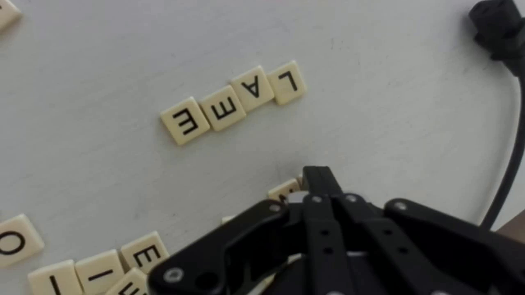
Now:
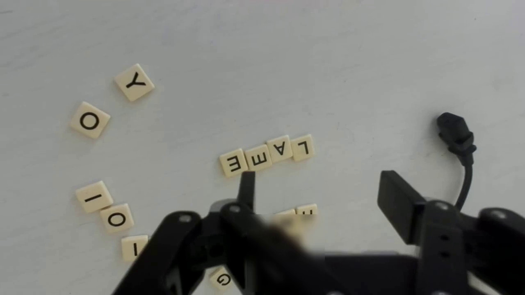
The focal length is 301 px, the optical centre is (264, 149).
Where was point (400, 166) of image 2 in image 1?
[431, 93]
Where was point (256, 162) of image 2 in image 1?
[220, 114]
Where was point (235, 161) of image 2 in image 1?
[187, 117]
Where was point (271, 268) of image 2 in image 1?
on the gripper
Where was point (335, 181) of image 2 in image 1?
[345, 128]
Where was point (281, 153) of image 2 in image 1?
[256, 95]
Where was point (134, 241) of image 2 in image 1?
[50, 274]
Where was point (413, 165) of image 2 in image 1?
[448, 89]
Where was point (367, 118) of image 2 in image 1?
[371, 26]
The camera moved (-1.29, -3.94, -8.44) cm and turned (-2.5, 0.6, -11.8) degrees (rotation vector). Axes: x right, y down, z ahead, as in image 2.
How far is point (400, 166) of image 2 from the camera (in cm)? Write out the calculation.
In image 1: (431, 93)
Lens distortion: small
Without the rotation = (431, 93) rotated by (2.5, -0.6, 11.8) degrees = (437, 115)
Disparity in y = 115 - 166 = -51 px
Pixels from centre = 115 - 149 = -34 px
Depth = (focal length * move down - pixels from centre * move ahead) / disparity = (301 * (-3.94) - (-34) * (-8.44)) / (-51) = (-1185.94 - 286.96) / (-51) = -1472.9 / (-51) = 28.9 cm
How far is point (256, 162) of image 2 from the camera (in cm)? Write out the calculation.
In image 1: (220, 114)
Lens distortion: small
Without the rotation = (220, 114) rotated by (2.5, -0.6, 11.8) degrees = (226, 92)
Disparity in y = 92 - 162 = -70 px
Pixels from centre = 92 - 149 = -57 px
Depth = (focal length * move down - pixels from centre * move ahead) / disparity = (301 * (-3.94) - (-57) * (-8.44)) / (-70) = (-1185.94 - 481.08) / (-70) = -1667.02 / (-70) = 23.8 cm
